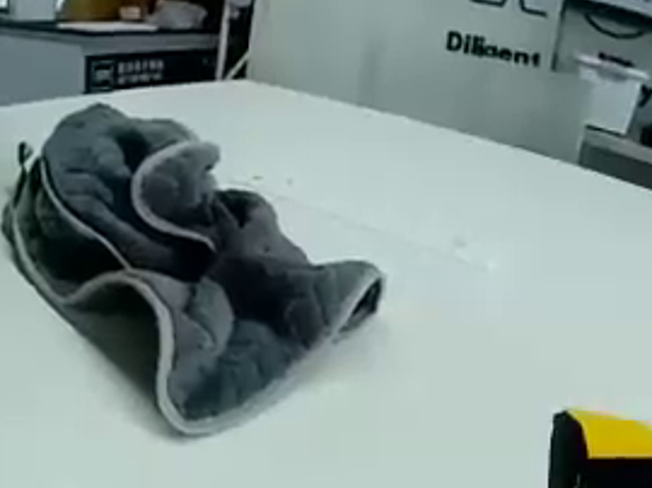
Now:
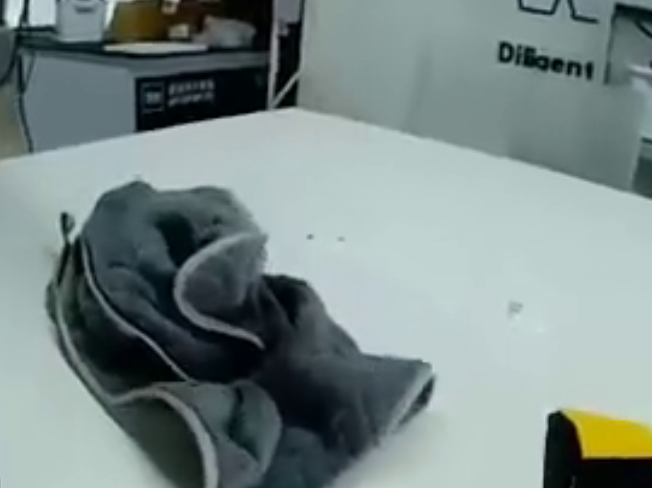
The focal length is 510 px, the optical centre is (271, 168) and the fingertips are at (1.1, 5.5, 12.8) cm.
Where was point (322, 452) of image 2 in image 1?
[275, 342]
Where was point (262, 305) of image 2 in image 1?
[214, 214]
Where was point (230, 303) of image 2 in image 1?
[185, 205]
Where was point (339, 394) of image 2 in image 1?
[291, 284]
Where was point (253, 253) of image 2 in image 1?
[207, 163]
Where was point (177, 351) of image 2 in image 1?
[132, 253]
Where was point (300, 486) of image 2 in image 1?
[254, 375]
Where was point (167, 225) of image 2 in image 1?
[125, 139]
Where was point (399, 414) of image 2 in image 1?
[350, 308]
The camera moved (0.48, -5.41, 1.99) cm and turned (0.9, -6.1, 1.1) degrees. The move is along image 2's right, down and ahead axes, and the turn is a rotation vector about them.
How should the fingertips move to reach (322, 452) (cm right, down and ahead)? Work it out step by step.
Same point in image 1: (275, 342)
Lens distortion: too large to triangulate
Estimated depth ~ 24.5 cm
Right of the camera ~ 2.7 cm
Down from the camera ~ 15.4 cm
Offset = (right, down, depth) - fingertips = (2.7, 15.4, 24.5) - (1.1, 5.5, 12.8) = (1.6, 9.9, 11.7) cm
Between the fingers? no
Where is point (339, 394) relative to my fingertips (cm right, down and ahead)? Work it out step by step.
Same point in image 1: (291, 284)
Lens distortion: too large to triangulate
Estimated depth ~ 25.7 cm
Right of the camera ~ 3.7 cm
Down from the camera ~ 12.4 cm
Offset = (right, down, depth) - fingertips = (3.7, 12.4, 25.7) - (1.1, 5.5, 12.8) = (2.6, 6.9, 12.9) cm
Between the fingers? no
